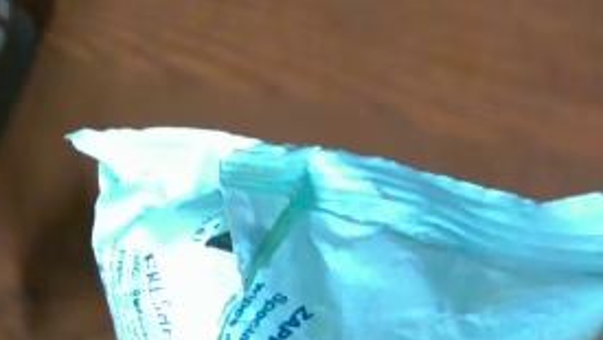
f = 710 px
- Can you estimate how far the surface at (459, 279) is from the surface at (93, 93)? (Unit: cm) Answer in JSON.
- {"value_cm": 53.3}
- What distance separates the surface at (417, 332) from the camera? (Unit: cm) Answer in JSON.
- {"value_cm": 7.6}
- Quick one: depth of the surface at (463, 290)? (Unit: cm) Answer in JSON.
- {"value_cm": 8.0}
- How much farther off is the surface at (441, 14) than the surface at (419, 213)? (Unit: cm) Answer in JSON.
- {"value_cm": 39.0}
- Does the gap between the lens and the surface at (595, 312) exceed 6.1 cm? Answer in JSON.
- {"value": true}
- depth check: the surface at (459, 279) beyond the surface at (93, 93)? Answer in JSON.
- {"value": false}
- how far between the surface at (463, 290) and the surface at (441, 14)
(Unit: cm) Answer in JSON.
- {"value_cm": 42.1}
